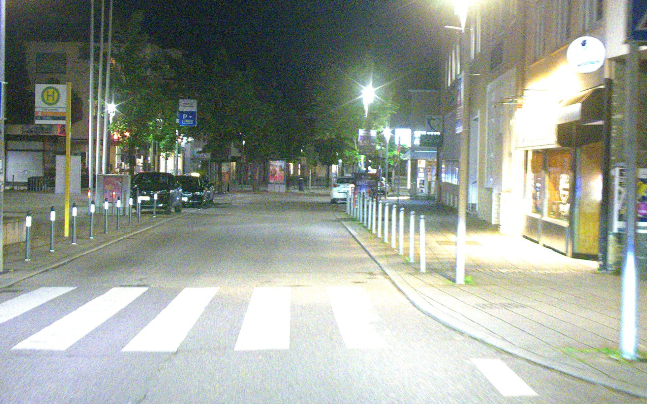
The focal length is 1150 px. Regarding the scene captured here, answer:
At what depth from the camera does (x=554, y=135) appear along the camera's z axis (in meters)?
23.8

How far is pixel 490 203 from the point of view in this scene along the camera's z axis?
39.2 metres

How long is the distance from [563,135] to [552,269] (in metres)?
3.82

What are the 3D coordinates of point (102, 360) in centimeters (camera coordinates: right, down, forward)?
(-191, 141, 1009)

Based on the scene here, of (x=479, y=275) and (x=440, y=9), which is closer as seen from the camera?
(x=479, y=275)

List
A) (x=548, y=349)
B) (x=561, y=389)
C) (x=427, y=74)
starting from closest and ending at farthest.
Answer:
(x=561, y=389) → (x=548, y=349) → (x=427, y=74)

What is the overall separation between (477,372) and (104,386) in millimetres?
2905

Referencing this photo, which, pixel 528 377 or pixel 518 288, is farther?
pixel 518 288

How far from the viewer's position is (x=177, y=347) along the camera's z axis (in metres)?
10.7

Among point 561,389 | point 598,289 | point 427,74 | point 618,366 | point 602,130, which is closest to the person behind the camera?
point 561,389

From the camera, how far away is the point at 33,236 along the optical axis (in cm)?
2441

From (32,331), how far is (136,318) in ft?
5.27

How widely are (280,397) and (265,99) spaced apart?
236ft

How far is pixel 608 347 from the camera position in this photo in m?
10.2

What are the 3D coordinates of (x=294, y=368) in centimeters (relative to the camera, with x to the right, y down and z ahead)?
(-22, 138, 935)

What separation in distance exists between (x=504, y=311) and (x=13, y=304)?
6044 millimetres

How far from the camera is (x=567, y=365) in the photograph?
370 inches

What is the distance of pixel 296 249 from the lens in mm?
24386

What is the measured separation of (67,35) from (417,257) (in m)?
60.8

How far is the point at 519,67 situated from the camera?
31.8m

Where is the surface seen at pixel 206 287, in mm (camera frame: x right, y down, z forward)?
(-1652, 1289, 16652)

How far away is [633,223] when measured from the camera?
709 inches

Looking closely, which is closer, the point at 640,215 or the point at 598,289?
the point at 598,289
